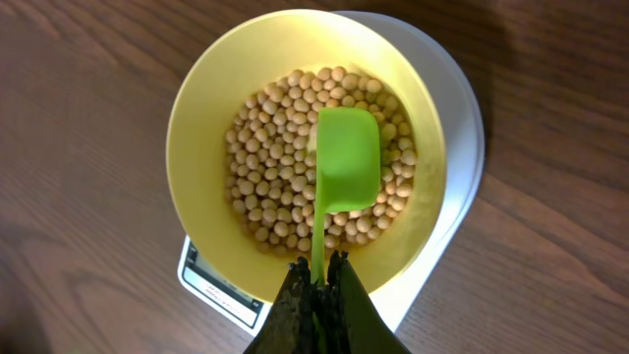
Comparing the spot at (x=138, y=302) with the spot at (x=199, y=206), the nearer to the camera is the spot at (x=199, y=206).
The photo places the spot at (x=88, y=159) at a depth of 11 inches.
The camera sees the spot at (x=258, y=289) at a depth of 6 inches.
A string stretched from the spot at (x=138, y=302) to the spot at (x=199, y=206) would measure 7 inches.
